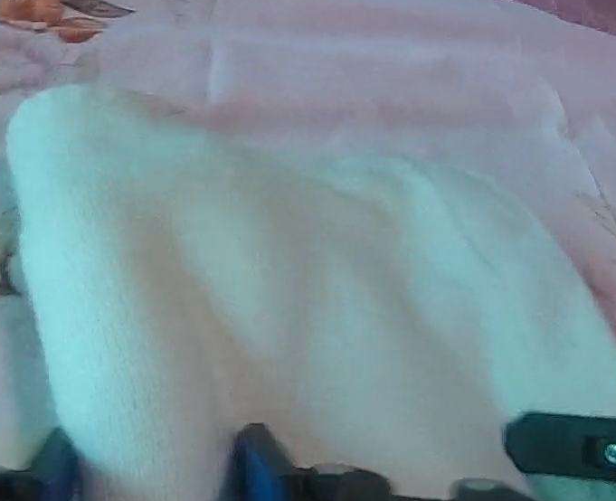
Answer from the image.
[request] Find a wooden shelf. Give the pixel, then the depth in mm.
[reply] I don't see a wooden shelf.
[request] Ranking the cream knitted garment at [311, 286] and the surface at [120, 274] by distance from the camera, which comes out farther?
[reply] The cream knitted garment at [311, 286], I'd say.
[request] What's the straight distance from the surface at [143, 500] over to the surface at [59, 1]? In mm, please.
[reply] roughly 249 mm
